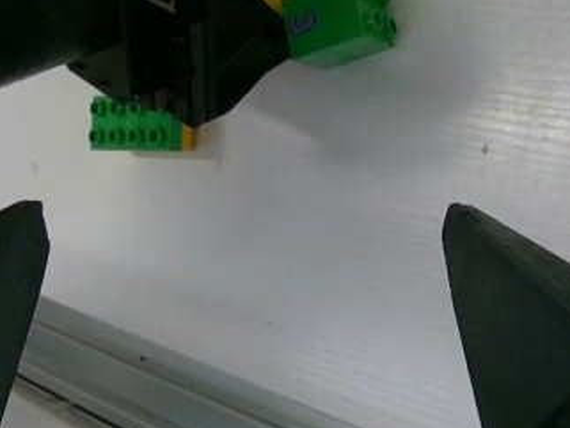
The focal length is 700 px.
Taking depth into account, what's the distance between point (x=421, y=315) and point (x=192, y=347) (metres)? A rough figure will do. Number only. 0.14
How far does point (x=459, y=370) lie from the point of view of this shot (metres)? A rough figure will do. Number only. 0.31
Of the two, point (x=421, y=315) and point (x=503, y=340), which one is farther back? point (x=421, y=315)
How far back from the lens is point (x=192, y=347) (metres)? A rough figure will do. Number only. 0.40
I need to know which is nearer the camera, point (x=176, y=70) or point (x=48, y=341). point (x=176, y=70)
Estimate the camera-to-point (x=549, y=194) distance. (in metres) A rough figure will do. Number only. 0.28
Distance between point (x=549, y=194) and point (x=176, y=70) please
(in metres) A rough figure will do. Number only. 0.16
